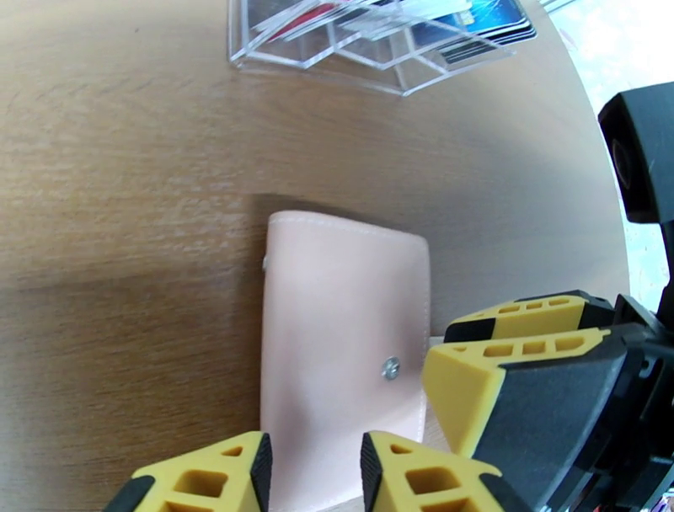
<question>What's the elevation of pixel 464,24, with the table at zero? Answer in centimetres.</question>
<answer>5.5</answer>
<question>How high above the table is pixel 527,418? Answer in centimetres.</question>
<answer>7.4</answer>
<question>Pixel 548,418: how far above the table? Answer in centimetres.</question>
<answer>7.9</answer>
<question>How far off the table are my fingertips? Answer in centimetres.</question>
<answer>3.4</answer>
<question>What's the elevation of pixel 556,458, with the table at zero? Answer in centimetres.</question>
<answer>8.2</answer>
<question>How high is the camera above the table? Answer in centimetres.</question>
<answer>11.7</answer>
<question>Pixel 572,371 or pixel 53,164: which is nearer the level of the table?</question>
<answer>pixel 53,164</answer>
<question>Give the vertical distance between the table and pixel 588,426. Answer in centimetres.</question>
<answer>9.0</answer>
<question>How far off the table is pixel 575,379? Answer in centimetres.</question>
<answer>8.6</answer>
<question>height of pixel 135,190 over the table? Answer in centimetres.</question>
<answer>0.0</answer>
